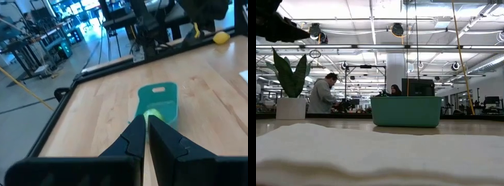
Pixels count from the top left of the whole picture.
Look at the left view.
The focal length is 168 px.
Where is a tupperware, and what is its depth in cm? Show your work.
Location: (159, 100)
Edge pixels: (138, 100), (177, 105)
Size in the image = √((177 − 138)² + (105 − 100)²) = 39 px
True size ≈ 10.2 cm
Depth = focal length × true size ÷ size in the image = 168 × 10.2 ÷ 39 = 43.9 cm
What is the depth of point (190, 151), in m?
0.062
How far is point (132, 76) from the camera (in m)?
0.659
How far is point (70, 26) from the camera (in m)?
4.864
